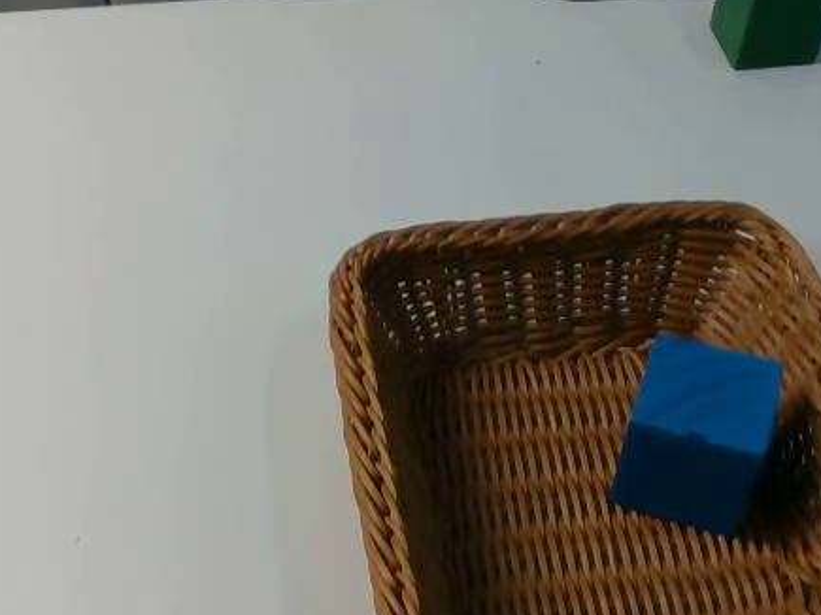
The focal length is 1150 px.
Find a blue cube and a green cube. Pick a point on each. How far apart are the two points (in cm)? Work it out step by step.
Blue cube: at (701, 429), depth ≈ 42.6 cm
Green cube: at (763, 29), depth ≈ 65.9 cm
Difference across the image ≈ 25.2 cm
Depth difference = 65.9 - 42.6 = 23.3 cm
Distance = sqrt(difference across the image^2 + depth difference^2) = sqrt(25.2^2 + 23.3^2) = 34.3 cm
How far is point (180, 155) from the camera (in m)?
0.632
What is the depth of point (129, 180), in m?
0.619
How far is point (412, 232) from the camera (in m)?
0.494
